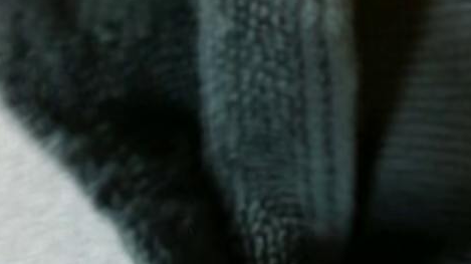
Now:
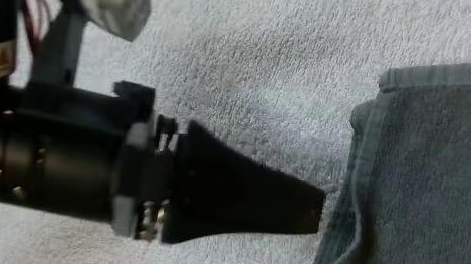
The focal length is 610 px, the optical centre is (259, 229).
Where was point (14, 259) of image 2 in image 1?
out of view
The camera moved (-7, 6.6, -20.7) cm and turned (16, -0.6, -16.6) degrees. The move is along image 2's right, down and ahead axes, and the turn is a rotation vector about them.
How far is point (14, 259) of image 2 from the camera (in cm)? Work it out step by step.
In image 1: out of view, so can't triangulate
Depth by eye ≈ 53.7 cm
